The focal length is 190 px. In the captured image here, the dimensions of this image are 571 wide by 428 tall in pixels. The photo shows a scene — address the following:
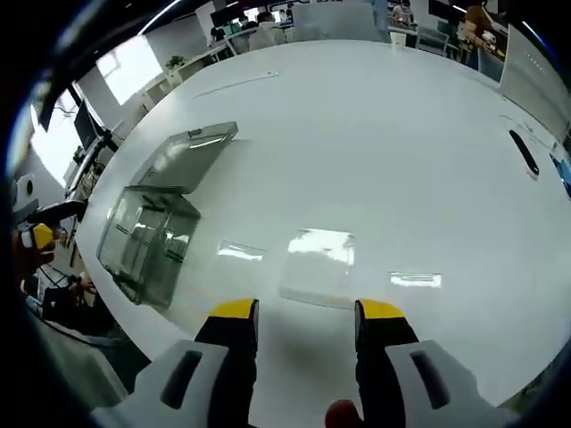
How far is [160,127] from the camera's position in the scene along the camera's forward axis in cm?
38.8

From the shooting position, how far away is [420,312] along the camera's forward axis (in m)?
0.106

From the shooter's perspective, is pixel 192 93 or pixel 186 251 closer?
pixel 186 251

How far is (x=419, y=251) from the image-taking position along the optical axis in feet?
0.422

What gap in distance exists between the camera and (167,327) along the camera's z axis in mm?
131

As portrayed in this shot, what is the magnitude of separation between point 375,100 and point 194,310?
36.2 cm

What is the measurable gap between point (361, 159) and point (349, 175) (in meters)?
0.027

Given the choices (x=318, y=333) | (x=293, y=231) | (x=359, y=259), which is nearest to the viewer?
(x=318, y=333)

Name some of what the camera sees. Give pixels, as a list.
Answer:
- flat smoky-clear divider panel [190, 157]
- black pen [524, 152]
- fixture [147, 239]

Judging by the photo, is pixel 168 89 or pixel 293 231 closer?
pixel 293 231

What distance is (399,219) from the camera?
145mm

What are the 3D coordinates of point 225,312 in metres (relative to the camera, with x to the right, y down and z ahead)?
(-0.038, 0.049, 0.082)

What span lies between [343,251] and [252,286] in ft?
0.256

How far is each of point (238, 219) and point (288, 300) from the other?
0.090 metres

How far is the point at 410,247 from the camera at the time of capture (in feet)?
0.433

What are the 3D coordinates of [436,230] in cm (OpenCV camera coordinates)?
(12.0, 1.2, 13.3)

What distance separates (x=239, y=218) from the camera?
6.91 inches

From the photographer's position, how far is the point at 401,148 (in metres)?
0.182
